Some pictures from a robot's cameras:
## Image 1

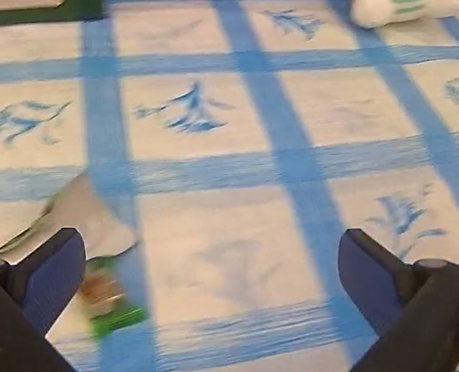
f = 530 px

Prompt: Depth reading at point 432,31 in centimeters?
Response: The depth is 47.9cm.

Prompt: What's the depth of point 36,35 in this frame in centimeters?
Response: It's 39.6cm away.

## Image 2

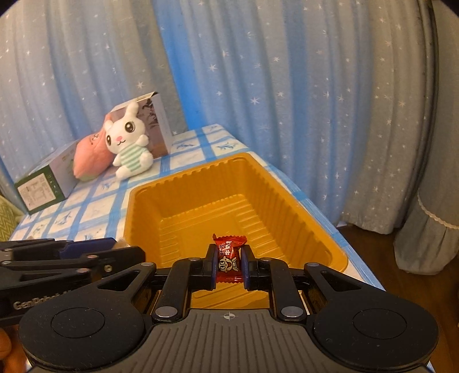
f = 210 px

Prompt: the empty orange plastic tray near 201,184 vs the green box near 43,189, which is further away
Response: The green box, by depth.

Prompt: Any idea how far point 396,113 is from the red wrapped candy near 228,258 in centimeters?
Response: Looks like 103.1cm.

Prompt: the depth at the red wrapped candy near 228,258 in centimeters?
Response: It's 13.2cm away.

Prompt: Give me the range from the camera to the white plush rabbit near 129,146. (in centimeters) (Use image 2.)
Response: Roughly 49.3cm from the viewpoint.

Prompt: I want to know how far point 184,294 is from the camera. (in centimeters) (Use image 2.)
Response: It's 6.7cm away.

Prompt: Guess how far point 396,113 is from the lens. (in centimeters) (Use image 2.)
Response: Around 69.2cm.

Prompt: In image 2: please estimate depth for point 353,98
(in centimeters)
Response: 69.4cm or so.

